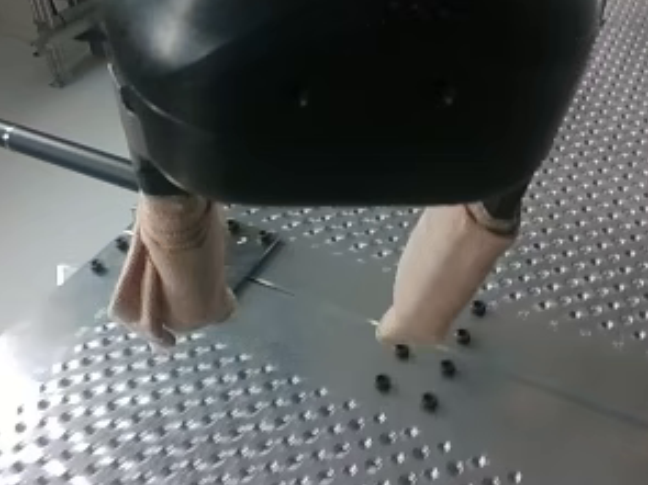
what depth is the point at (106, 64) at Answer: 231.6 cm
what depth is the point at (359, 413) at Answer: 40.0 cm
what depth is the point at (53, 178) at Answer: 188.9 cm
